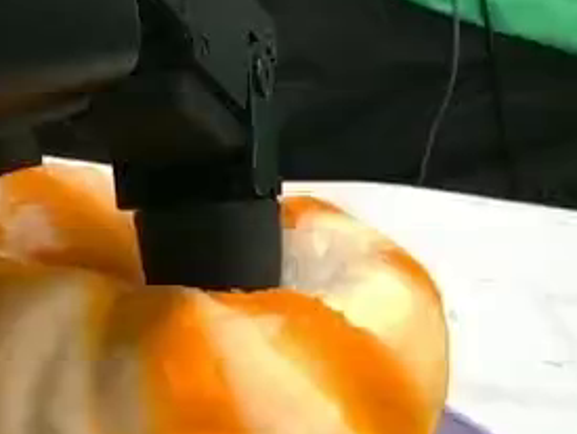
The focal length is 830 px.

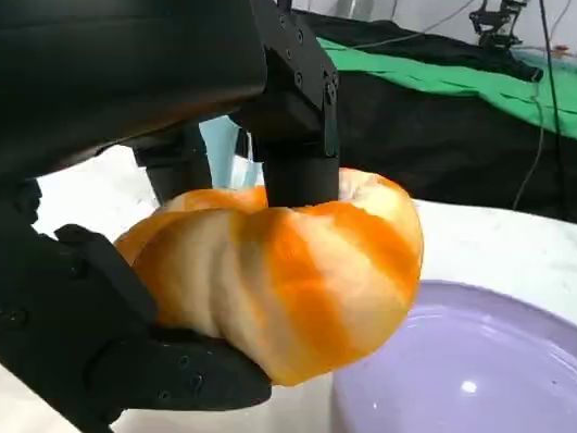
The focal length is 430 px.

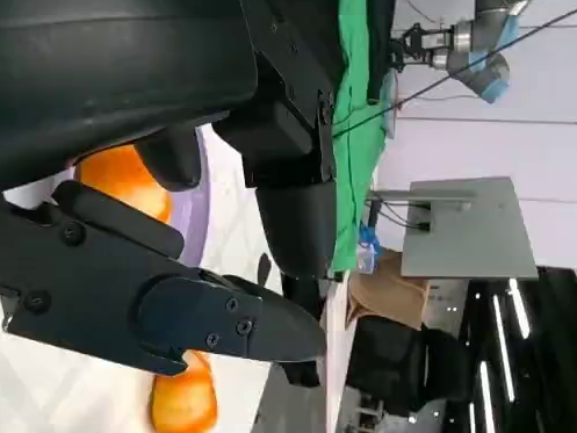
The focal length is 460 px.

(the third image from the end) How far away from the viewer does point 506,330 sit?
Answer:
39.9 cm
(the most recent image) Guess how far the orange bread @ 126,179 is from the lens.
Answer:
27.8 cm
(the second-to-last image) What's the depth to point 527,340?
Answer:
28.9 cm
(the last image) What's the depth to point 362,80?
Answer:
97.4 cm
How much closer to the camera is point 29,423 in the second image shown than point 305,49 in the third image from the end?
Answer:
51.3 cm
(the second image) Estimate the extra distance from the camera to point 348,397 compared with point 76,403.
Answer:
13.9 cm
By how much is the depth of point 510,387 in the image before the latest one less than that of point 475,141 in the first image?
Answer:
48.1 cm
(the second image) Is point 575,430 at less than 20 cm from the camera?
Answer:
no
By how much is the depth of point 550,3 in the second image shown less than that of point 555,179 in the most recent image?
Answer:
47.1 cm
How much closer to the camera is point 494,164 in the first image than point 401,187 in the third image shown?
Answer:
162.0 cm
